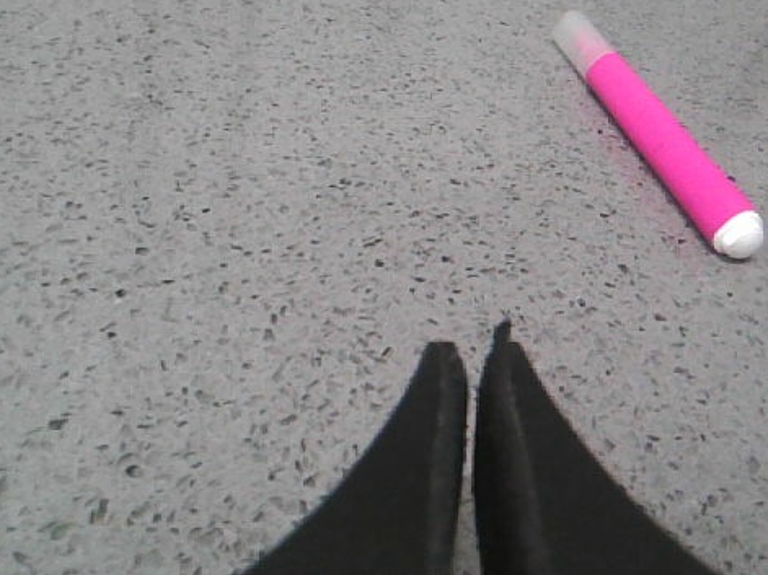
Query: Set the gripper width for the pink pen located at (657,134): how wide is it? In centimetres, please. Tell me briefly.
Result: I'd put it at 1.6cm.
